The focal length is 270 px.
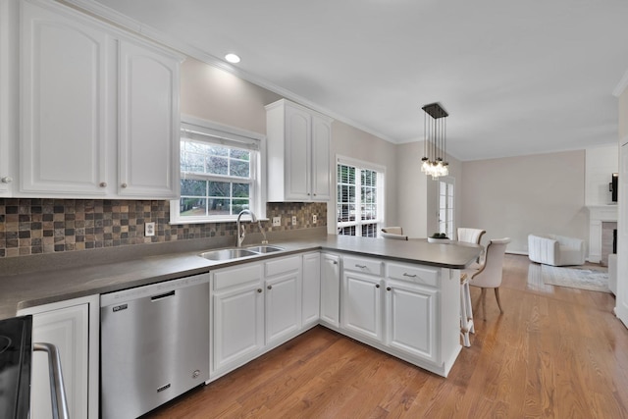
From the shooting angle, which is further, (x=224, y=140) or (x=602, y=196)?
(x=602, y=196)

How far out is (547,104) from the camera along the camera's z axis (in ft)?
11.7

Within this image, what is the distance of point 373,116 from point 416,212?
2.13 meters

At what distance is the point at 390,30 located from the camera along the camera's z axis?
209 cm

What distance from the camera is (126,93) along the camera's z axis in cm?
174

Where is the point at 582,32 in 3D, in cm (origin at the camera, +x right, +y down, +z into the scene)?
(206, -135, 209)

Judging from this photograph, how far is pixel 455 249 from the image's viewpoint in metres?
2.42

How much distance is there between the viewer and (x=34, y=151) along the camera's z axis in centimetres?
142

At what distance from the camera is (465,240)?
446 cm

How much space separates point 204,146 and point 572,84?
13.0ft

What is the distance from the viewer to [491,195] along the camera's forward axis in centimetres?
738

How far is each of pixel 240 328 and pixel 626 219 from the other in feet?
13.1

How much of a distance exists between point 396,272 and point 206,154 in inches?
77.6

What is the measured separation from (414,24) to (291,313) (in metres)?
2.51

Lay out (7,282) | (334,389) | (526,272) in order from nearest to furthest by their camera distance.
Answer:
(7,282), (334,389), (526,272)

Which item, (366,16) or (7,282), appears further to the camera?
(366,16)

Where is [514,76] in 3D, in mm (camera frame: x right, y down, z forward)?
(2065, -1374, 2799)

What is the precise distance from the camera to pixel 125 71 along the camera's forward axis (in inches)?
67.8

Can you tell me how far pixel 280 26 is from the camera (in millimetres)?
2045

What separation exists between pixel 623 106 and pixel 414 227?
305 cm

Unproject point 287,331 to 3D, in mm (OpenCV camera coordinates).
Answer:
(-235, 1062, 2373)

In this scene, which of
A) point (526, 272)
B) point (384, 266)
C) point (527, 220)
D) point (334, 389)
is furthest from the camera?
point (527, 220)

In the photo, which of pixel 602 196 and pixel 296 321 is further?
pixel 602 196
